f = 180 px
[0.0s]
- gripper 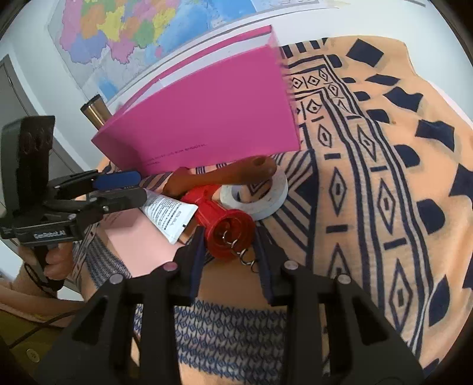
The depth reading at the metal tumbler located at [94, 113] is 426mm.
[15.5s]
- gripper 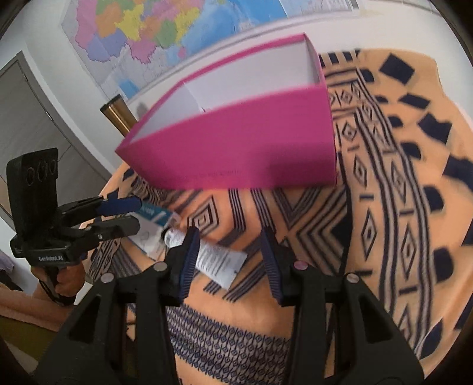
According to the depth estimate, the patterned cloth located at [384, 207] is 114mm from the camera.
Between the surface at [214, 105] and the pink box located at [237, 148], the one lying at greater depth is the surface at [214, 105].
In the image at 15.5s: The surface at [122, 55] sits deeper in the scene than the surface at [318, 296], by 352mm.
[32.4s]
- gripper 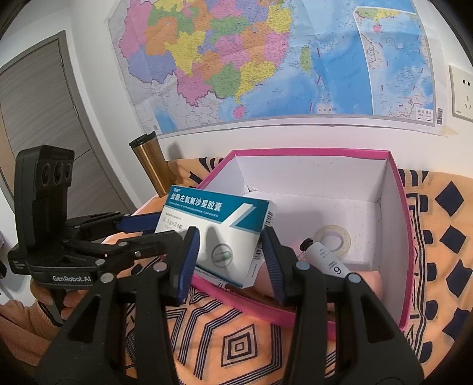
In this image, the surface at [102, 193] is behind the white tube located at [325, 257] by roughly 1028mm.
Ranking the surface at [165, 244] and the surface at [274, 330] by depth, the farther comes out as the surface at [274, 330].
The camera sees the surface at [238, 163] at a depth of 371mm.
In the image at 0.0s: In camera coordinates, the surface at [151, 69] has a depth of 416mm.
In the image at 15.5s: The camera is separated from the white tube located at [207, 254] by 160mm.
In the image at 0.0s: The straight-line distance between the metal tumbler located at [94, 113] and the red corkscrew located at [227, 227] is 584mm.
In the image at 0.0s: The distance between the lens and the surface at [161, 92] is 142mm.
